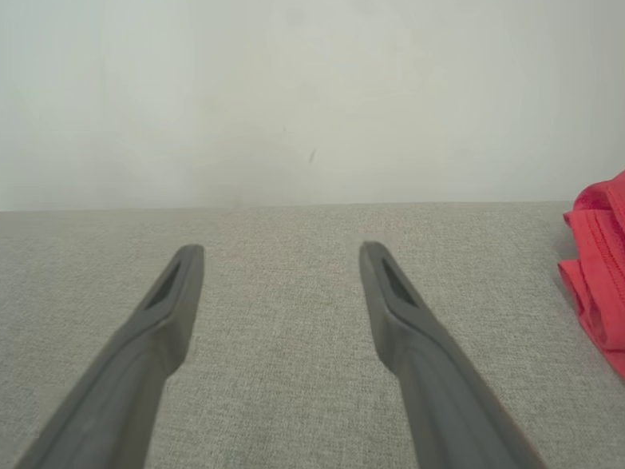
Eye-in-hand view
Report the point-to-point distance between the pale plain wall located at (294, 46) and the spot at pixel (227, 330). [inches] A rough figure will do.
14 in
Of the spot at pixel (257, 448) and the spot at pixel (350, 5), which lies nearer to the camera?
the spot at pixel (257, 448)
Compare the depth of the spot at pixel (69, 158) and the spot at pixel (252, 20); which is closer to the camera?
the spot at pixel (252, 20)
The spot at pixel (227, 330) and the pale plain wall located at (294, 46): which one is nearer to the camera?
the spot at pixel (227, 330)
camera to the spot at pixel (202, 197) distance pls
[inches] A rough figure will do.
22 in
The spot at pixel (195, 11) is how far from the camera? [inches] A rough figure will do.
18 in
